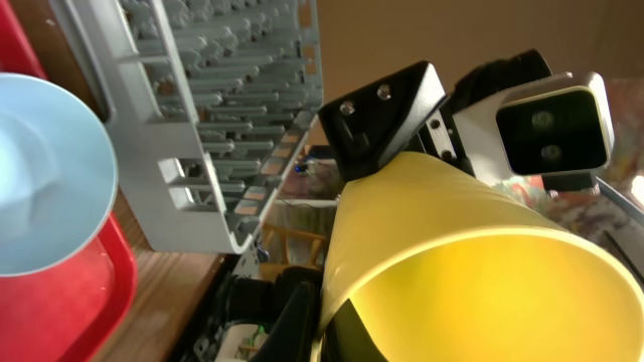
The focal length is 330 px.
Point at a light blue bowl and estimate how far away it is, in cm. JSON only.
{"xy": [56, 152], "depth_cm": 24.2}
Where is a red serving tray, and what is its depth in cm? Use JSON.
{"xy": [65, 303], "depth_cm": 26.7}
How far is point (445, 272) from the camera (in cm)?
14.0
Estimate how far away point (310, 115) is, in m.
0.63
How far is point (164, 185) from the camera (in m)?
0.31
